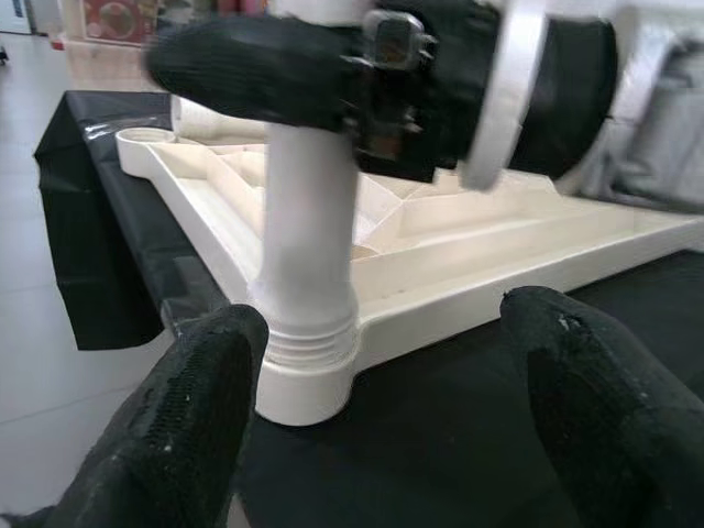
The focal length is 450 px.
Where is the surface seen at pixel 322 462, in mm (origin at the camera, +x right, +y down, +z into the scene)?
(-14, 89, 199)

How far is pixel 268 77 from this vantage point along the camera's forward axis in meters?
0.11

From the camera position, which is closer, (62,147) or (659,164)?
(659,164)

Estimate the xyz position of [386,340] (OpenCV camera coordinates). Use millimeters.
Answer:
(18, 41, 243)

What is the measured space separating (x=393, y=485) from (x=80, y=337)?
832 millimetres

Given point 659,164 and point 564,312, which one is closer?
point 564,312

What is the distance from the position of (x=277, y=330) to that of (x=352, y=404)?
6.5cm

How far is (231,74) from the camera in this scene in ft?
0.35

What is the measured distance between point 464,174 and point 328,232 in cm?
6.3

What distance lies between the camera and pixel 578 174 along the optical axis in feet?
0.38

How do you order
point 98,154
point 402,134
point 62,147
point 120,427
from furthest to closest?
point 62,147
point 98,154
point 402,134
point 120,427

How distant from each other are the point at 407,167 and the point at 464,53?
3.5 cm

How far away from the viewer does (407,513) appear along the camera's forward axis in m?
0.18

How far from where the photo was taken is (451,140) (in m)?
0.12

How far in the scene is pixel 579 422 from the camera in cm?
7.0

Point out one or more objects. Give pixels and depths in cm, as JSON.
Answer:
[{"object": "socket", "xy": [304, 351], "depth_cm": 19.6}]

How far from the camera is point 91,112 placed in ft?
1.82

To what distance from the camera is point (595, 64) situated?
104 mm
